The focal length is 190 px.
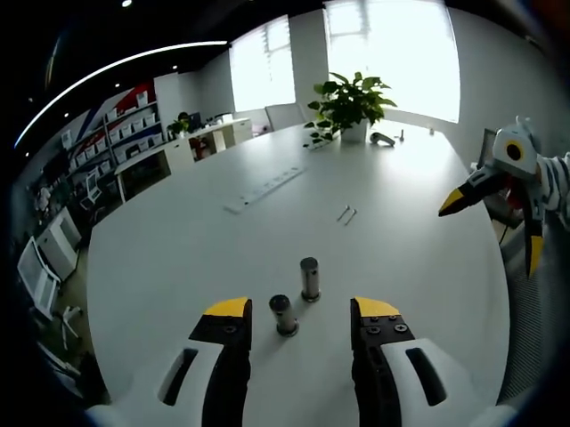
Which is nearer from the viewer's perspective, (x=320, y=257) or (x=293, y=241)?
(x=320, y=257)

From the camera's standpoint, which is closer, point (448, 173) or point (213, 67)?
point (448, 173)

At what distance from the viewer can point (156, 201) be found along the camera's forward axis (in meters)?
0.510

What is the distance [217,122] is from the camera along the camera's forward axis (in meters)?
2.938

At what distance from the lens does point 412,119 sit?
1814 mm

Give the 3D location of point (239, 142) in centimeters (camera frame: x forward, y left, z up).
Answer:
(279.7, 96.9, 121.7)

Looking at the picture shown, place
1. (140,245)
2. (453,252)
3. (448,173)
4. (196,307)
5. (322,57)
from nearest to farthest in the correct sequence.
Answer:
(196,307)
(453,252)
(140,245)
(448,173)
(322,57)

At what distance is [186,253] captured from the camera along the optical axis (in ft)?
0.992

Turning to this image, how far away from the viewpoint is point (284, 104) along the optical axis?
1.530 meters

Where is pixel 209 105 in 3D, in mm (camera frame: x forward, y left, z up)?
(3823, 2281, 2876)

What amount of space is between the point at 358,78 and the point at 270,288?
0.902 m

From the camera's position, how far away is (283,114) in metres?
1.531

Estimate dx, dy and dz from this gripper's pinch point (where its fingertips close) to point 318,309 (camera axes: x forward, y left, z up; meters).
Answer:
(0.096, -0.021, -0.054)

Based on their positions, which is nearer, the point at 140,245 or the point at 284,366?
the point at 284,366

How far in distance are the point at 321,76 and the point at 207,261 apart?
9.080 feet

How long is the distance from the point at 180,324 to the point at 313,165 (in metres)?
0.560

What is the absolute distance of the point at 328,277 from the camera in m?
0.249

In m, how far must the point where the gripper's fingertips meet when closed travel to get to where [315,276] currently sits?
0.079

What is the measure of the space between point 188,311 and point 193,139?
350.7 cm

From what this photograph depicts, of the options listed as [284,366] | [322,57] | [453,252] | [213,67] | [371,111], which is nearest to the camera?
[284,366]

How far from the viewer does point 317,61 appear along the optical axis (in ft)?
6.464

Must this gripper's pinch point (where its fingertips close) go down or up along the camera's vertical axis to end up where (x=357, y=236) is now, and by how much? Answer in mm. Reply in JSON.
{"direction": "up", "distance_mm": 26}

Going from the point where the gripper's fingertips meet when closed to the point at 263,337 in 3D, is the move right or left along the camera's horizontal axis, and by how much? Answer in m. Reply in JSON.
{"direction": "left", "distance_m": 0.044}

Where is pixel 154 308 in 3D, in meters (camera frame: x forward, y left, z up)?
(0.204, 0.225, -0.142)

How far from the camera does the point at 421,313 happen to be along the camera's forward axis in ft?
0.590

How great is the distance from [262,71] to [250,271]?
3686mm

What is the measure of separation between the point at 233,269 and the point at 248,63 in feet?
13.059
